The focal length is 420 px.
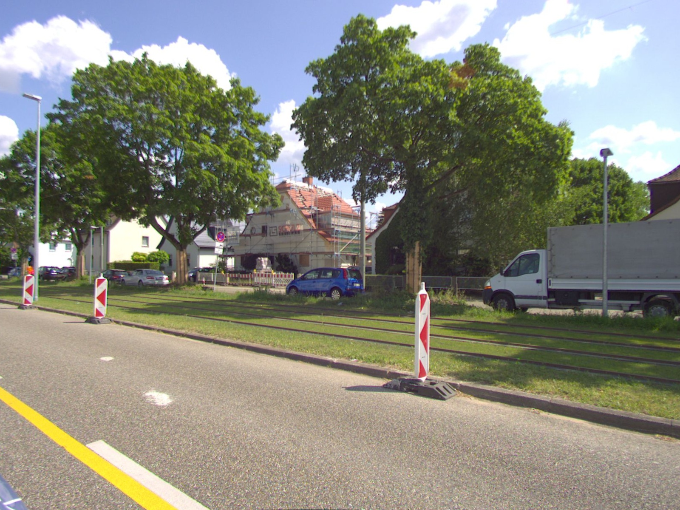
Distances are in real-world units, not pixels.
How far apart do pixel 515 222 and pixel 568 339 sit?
48.6 ft

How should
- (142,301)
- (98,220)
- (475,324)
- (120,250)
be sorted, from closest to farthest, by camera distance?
(475,324), (142,301), (98,220), (120,250)

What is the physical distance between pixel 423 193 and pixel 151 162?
19.2 m

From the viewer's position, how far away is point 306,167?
18412 mm

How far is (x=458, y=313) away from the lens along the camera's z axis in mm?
13604

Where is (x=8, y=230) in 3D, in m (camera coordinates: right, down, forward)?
(-39.18, -2.86, 47.80)

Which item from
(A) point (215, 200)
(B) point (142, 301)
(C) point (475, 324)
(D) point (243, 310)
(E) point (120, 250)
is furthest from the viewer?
(E) point (120, 250)

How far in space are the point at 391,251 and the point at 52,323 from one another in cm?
2281

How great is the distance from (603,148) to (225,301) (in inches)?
599

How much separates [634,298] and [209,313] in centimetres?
1286

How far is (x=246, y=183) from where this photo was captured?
25556 millimetres

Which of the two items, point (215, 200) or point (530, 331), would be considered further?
point (215, 200)

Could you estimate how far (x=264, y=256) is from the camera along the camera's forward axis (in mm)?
40474

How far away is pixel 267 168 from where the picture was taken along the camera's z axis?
92.7 feet

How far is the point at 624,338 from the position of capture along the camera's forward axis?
9493mm

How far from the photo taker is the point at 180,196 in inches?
919

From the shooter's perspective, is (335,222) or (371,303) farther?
(335,222)

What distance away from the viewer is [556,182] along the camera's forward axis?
47.5 ft

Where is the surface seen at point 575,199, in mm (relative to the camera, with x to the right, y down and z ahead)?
(11314, -2617, 21184)

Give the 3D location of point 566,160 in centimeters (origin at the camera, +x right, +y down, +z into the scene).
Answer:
(718, -292, 1398)

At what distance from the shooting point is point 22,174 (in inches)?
1408

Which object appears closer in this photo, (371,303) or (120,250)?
(371,303)

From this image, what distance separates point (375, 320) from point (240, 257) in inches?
1281
